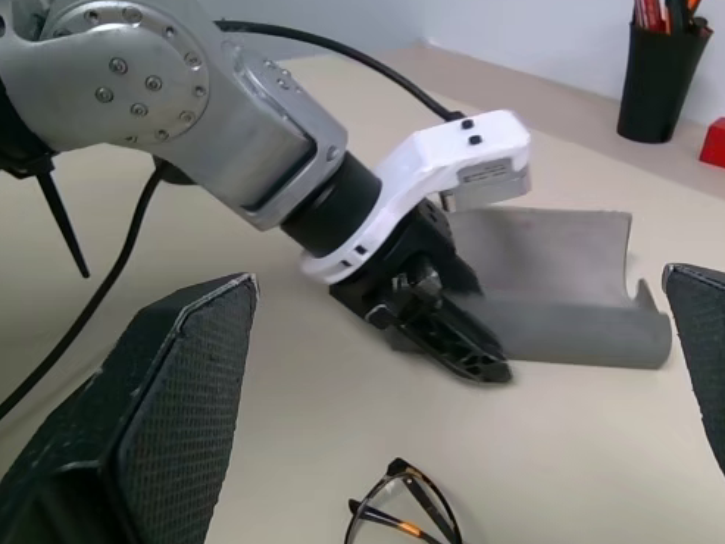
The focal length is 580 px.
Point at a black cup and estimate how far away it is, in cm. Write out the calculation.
Location: (649, 69)
Opposite edges: (655, 142), (670, 36)
Apparent size = √((670 − 655)² + (142 − 36)²) = 107 px
Actual size ≈ 11.2 cm
Depth = focal length × actual size ÷ apparent size = 580 × 11.2 ÷ 107 = 60.7 cm
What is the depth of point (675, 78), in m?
0.593
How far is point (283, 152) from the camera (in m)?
0.243
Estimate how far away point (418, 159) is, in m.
0.258
